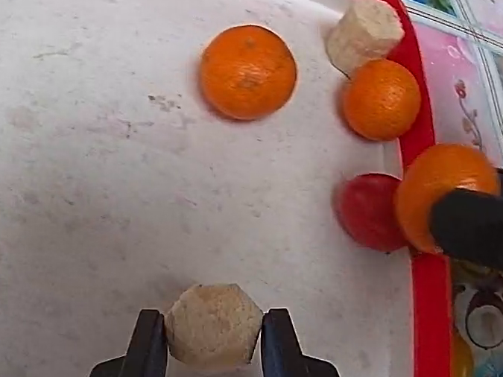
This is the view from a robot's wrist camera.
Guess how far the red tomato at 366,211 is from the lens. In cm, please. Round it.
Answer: Approximately 16 centimetres
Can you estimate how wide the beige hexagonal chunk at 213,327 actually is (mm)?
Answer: Approximately 25 millimetres
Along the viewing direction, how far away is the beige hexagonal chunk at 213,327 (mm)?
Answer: Approximately 113 millimetres
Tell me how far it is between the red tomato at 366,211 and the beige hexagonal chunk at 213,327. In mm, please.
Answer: Approximately 81 millimetres
